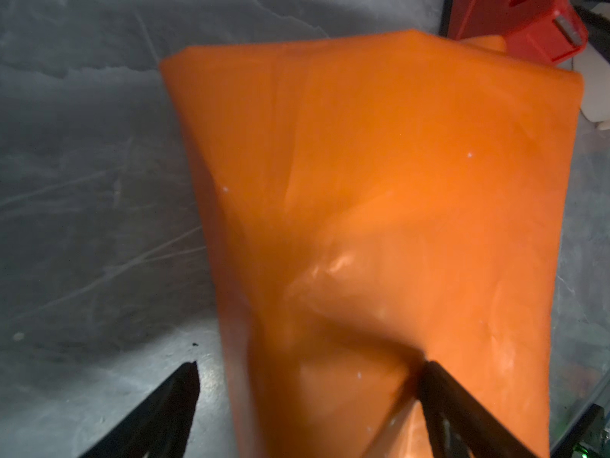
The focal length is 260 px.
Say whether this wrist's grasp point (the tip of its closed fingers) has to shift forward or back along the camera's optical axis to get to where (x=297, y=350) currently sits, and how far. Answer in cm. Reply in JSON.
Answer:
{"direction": "back", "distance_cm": 2.2}

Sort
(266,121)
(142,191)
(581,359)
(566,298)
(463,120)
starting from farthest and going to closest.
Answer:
(581,359)
(566,298)
(142,191)
(463,120)
(266,121)

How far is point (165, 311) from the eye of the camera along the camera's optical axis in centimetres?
11.2

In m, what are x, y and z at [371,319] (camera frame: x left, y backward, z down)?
(-0.021, -0.078, 0.026)

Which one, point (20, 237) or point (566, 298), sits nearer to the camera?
point (20, 237)

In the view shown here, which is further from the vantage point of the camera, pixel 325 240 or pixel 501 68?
pixel 501 68

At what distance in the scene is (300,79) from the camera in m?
0.066

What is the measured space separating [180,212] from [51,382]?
7.4cm

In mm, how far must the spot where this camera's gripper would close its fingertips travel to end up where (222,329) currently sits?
49

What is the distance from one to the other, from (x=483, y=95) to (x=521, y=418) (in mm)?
122

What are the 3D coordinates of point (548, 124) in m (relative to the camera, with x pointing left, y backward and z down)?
(-0.098, -0.100, -0.039)

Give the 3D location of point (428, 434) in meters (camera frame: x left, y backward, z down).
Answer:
(-0.043, -0.087, 0.066)

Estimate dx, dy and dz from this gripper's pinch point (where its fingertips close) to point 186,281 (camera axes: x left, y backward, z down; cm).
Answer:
(5.4, -2.1, -3.0)

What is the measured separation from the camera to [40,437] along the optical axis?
0.098 metres

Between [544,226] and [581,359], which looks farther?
[581,359]

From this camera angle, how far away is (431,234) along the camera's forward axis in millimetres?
82

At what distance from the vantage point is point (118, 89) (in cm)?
10.1

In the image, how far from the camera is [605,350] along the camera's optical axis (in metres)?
0.340

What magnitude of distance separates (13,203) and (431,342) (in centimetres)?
15.0

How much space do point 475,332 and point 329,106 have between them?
9.1 centimetres

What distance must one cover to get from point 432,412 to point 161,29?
16.6cm

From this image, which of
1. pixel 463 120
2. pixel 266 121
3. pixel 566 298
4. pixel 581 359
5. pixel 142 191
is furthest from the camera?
pixel 581 359

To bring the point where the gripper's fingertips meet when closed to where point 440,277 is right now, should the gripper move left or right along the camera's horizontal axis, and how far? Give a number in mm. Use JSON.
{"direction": "right", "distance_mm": 44}

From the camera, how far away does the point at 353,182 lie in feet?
0.233

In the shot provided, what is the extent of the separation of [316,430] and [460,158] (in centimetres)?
9.2

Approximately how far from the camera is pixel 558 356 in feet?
0.910

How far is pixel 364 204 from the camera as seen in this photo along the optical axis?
0.237 feet
